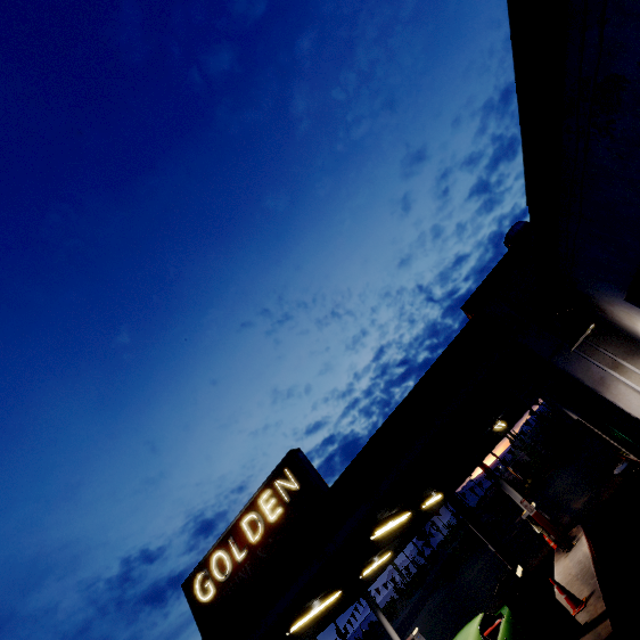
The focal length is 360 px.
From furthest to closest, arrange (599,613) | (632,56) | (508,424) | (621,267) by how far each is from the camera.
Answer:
(508,424), (599,613), (621,267), (632,56)

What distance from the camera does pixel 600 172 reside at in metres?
2.68

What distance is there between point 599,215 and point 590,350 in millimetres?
3152

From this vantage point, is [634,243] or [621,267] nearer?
[634,243]

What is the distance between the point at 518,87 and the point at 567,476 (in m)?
33.1

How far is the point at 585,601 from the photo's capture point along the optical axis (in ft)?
28.5

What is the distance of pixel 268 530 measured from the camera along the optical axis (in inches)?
389

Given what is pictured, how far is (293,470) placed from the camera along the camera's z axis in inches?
390

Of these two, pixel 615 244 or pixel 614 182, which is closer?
pixel 614 182

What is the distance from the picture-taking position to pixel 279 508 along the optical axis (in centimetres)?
986

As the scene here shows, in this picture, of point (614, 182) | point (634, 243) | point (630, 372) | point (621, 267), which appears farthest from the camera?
point (630, 372)

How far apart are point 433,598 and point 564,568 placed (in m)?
30.9

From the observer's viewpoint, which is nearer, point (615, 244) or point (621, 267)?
point (615, 244)

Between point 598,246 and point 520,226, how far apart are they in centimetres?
371

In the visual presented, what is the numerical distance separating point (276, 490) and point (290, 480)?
1.83ft

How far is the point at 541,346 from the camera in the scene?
5859 mm

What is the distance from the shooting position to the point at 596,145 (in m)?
2.47

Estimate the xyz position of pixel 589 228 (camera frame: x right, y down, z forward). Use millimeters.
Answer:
(2548, -878, 3455)

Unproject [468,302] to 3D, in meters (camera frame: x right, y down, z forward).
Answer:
(2.64, -0.33, 6.51)

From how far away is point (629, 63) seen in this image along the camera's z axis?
1.84 metres

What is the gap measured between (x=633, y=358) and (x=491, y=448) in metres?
13.9

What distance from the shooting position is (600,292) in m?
4.58

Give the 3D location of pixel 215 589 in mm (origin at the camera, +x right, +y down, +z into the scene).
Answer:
(-2875, 7375, 10267)
